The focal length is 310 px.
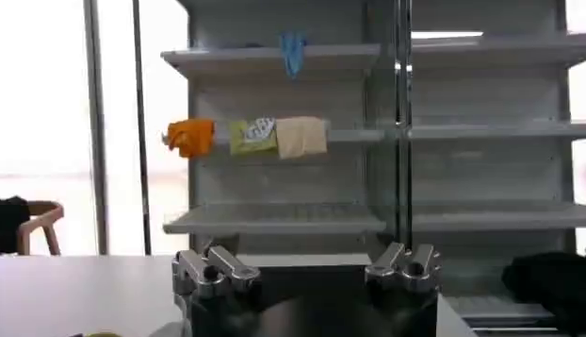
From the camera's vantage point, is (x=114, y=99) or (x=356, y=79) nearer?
(x=356, y=79)

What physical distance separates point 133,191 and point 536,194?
2242 millimetres

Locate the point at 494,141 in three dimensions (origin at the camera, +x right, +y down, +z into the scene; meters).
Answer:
(0.997, -0.135, 1.527)

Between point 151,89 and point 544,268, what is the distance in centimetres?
215.0

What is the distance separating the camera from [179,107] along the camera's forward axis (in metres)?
1.840

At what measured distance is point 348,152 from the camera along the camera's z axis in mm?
1590

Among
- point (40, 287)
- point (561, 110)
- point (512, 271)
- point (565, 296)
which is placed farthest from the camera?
point (561, 110)

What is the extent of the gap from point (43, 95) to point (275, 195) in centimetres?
162.2

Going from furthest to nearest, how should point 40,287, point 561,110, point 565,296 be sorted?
point 561,110
point 565,296
point 40,287

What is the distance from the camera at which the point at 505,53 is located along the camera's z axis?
1.308 m

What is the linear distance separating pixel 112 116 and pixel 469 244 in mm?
2120

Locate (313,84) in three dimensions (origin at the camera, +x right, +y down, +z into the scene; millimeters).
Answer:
(104, -427, 1600)

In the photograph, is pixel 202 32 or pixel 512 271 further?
pixel 202 32

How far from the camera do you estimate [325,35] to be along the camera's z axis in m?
1.616

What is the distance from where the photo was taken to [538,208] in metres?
1.377

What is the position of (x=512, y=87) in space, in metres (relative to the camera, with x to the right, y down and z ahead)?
(1.105, -0.406, 1.547)

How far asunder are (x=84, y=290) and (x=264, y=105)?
48.18 inches

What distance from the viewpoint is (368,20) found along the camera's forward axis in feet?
4.801

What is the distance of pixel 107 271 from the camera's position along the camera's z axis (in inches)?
24.99

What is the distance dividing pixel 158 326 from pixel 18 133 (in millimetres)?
2246

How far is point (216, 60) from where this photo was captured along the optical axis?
4.195ft

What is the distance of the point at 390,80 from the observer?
1.155 metres
